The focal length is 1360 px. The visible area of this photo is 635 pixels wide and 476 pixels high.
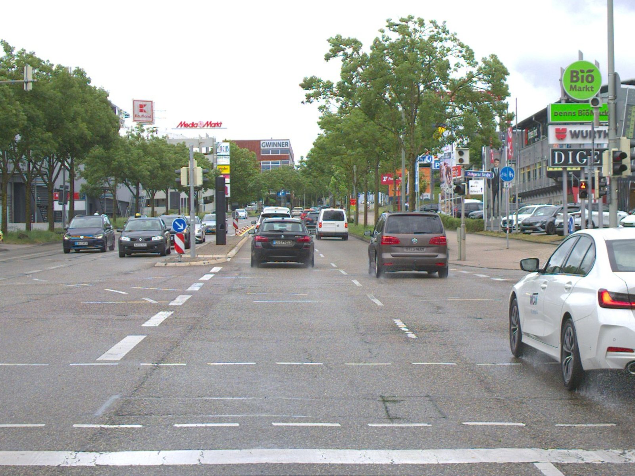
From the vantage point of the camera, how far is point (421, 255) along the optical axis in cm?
3148

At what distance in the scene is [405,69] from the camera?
58.7m

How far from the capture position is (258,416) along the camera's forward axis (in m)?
10.2

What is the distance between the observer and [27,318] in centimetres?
1905

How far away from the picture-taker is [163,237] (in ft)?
163

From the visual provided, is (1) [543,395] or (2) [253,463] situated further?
(1) [543,395]

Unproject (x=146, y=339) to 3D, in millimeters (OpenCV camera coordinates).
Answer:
(-2016, 1193, 16010)

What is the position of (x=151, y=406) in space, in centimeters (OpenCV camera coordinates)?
(-130, 130, 1060)

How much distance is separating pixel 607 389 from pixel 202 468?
443cm

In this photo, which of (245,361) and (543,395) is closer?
(543,395)

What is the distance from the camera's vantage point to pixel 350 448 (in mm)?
8984

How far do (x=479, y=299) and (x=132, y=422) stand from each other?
14.7m

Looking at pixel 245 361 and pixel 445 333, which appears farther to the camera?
pixel 445 333

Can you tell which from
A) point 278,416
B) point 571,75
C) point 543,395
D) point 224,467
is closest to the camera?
point 224,467

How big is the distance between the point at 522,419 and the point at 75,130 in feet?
229

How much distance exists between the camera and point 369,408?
10.7 metres

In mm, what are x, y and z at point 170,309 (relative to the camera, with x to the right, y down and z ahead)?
(-2297, 1102, 21174)

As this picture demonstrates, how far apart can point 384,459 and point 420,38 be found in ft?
161

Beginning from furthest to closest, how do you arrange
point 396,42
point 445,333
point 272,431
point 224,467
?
point 396,42 → point 445,333 → point 272,431 → point 224,467

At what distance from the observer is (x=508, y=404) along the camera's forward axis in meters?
10.8

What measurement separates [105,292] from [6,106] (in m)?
35.0

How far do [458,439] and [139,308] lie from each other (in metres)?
12.6

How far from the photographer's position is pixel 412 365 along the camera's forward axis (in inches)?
537
